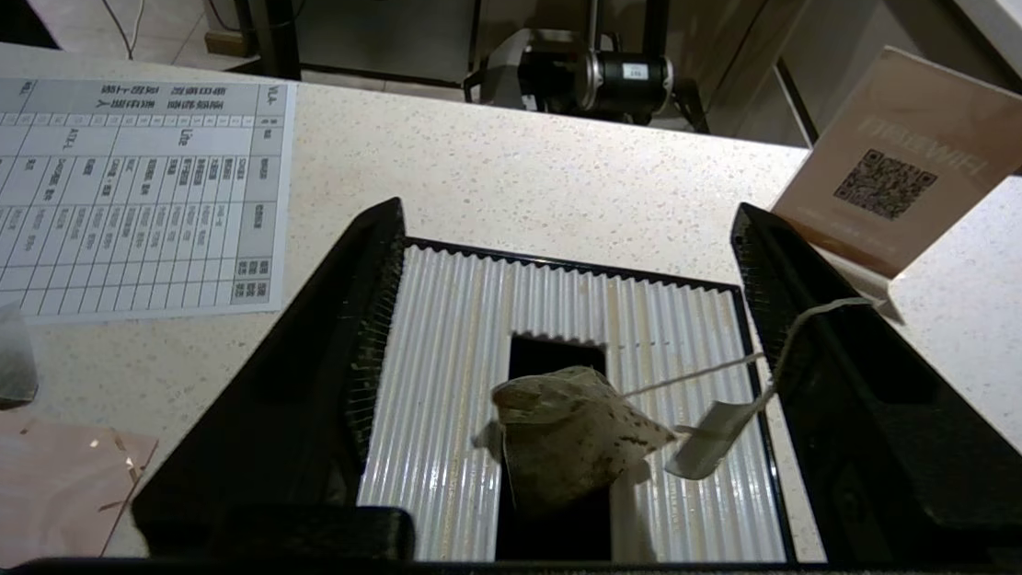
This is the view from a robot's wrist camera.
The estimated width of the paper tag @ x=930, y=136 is 10.2 cm.
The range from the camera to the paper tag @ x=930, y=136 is 35.0 cm.
